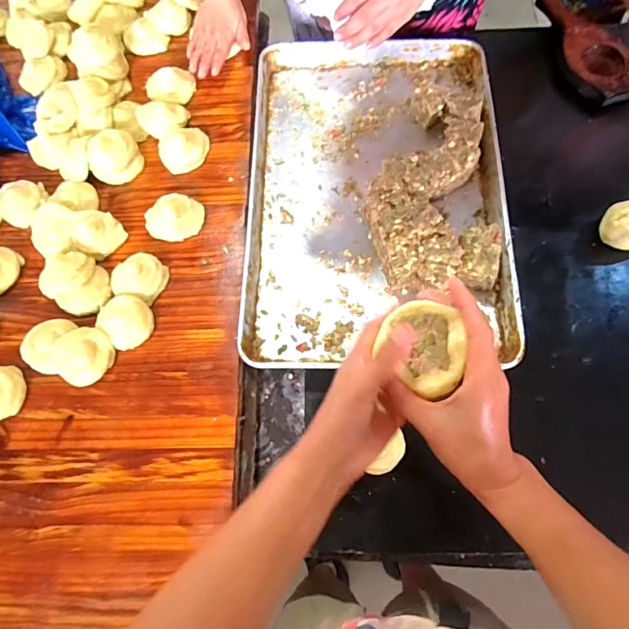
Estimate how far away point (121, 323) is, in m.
0.592
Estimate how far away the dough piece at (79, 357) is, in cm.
60.1
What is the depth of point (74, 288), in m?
0.609
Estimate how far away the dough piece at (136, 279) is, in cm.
63.7
